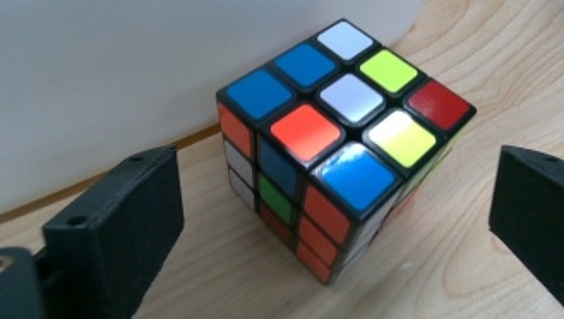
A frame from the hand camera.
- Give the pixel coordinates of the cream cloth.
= Can't see any cream cloth.
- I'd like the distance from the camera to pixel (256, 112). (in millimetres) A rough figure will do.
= 103
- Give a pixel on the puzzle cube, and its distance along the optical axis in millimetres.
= (345, 143), 98 mm
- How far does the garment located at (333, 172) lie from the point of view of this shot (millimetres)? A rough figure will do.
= Not visible.
